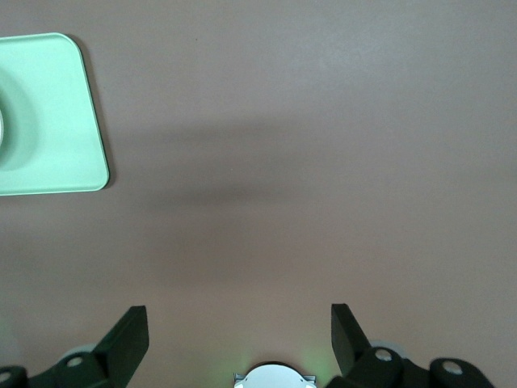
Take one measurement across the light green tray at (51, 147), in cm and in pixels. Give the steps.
Actual span: about 27.5 cm
Edge pixels: (47, 34), (54, 191)
Apparent span = sqrt((54 - 47)^2 + (191 - 34)^2) = 157 px
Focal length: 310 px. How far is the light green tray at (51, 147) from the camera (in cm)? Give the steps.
Depth = focal length * actual span / apparent span = 310 * 27.5 / 157 = 54.3 cm
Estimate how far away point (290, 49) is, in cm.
48.3
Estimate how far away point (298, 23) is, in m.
0.470
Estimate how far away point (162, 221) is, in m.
0.603
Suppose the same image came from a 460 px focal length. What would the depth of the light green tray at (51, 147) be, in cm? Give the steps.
Depth = focal length * actual span / apparent span = 460 * 27.5 / 157 = 80.6 cm
